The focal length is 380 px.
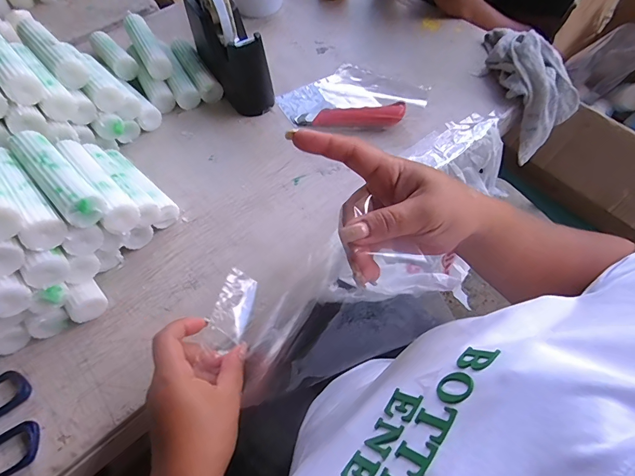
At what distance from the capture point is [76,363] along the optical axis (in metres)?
0.36

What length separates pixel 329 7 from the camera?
0.69m

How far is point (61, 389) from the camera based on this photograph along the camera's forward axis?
1.140 feet

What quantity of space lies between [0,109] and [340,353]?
412 millimetres

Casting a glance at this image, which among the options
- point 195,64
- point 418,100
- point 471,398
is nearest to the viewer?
point 471,398

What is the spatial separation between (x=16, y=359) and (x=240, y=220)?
25.3 cm

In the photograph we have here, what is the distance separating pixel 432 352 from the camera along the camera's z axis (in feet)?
0.84

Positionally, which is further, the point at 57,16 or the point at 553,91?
the point at 57,16

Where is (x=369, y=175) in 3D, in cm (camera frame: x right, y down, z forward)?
(3.7, -4.5, 27.4)

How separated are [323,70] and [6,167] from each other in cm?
42.8

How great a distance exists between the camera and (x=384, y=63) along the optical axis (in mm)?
592

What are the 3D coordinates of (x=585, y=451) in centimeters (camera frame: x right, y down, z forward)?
(10.2, 8.1, 14.5)

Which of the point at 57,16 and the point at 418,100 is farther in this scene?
the point at 57,16

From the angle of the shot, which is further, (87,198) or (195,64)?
(195,64)

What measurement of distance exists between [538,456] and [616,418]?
1.31 inches

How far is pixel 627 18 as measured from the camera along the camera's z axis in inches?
29.57

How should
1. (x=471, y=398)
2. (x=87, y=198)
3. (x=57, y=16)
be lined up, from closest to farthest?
(x=471, y=398)
(x=87, y=198)
(x=57, y=16)

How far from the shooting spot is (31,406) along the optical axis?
34.0cm

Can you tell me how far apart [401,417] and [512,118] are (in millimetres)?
495

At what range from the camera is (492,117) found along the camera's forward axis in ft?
1.71

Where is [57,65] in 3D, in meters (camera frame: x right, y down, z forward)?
(-0.297, -0.197, 0.438)

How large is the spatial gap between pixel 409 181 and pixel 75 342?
34.7 cm

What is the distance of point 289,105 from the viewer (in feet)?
1.81
